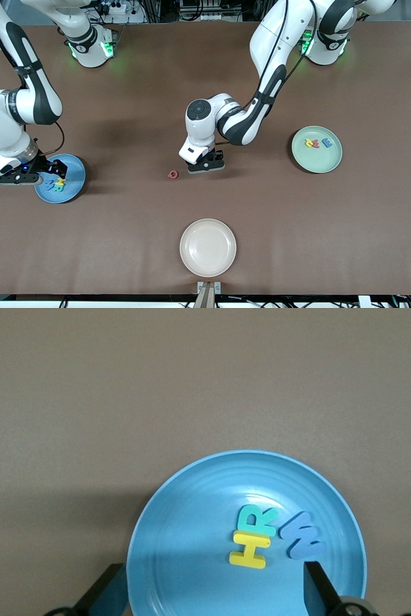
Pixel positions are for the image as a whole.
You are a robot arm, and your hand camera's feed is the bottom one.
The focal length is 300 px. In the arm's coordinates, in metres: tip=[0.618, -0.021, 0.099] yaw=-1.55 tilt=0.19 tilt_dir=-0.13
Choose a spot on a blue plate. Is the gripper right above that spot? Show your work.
Blue plate: pixel (188, 596)
Spot straight below the gripper: (218, 533)
Offset right in the image ~ -0.027 m
Offset up in the image ~ -0.052 m
Image right, in the arm's axes = (cos(yaw), sin(yaw)) = (cos(-1.55), sin(-1.55)) = (0.021, -1.000)
Image up, in the arm's axes = (-sin(yaw), cos(yaw)) = (1.000, 0.021)
Move = offset right * image right + offset up * image up = -0.027 * (0.021, -1.000) + (-0.052) * (1.000, 0.021) = (-0.053, 0.026) m
New position = tip + move = (0.618, -0.021) + (-0.053, 0.026) = (0.565, 0.005) m
Distance to move = sqrt((-0.053)**2 + 0.026**2) = 0.059 m
Lined up (within 0.02 m)? 0.059 >= 0.02, so no
